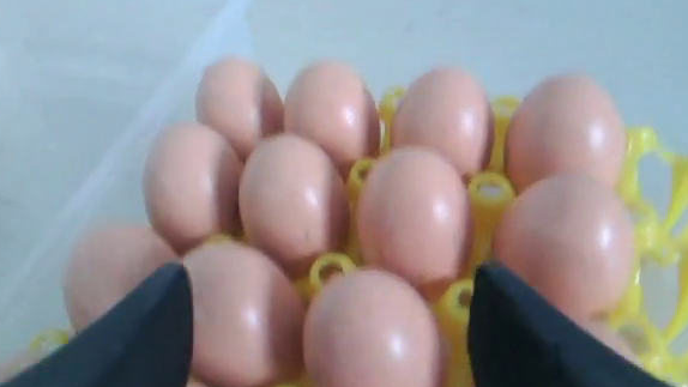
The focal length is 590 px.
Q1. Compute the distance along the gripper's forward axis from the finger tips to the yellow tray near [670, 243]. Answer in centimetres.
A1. 9.3 centimetres

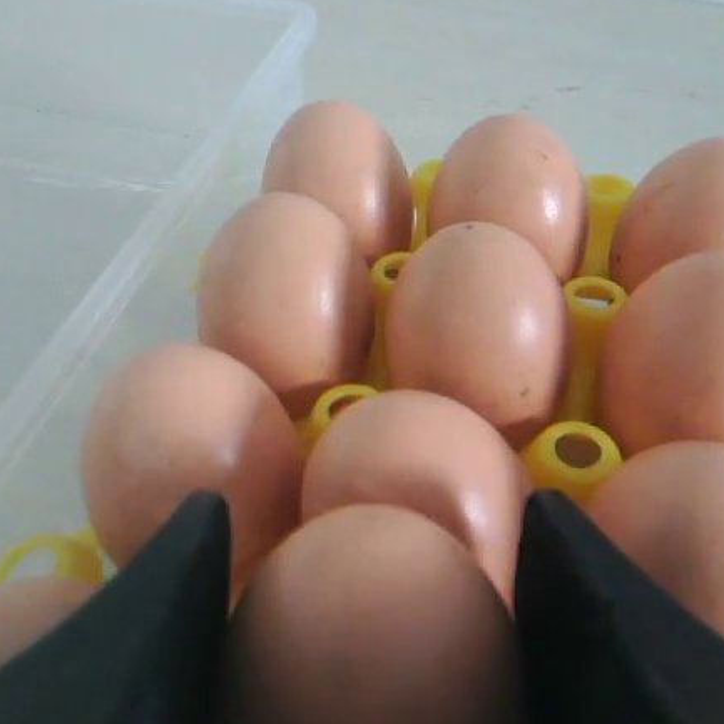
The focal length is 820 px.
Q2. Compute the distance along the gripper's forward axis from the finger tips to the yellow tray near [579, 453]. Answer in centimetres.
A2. 5.1 centimetres

